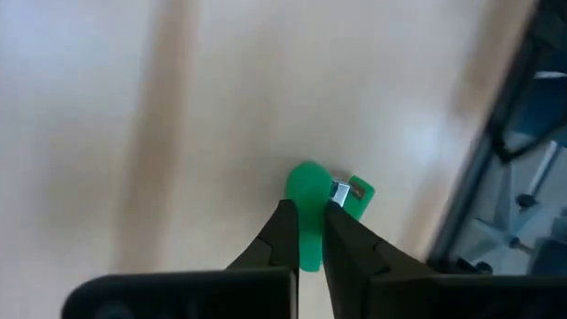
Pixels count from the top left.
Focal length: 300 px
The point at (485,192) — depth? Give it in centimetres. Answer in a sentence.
The camera sees the point at (485,192) at a depth of 14.1 centimetres.
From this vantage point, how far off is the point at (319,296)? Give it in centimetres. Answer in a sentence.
The camera is separated from the point at (319,296) by 13.2 centimetres.
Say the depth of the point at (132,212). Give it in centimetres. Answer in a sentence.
The range from the camera to the point at (132,212) is 9.7 centimetres.
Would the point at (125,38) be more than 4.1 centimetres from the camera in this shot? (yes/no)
Yes
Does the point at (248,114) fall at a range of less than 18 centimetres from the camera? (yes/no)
Yes
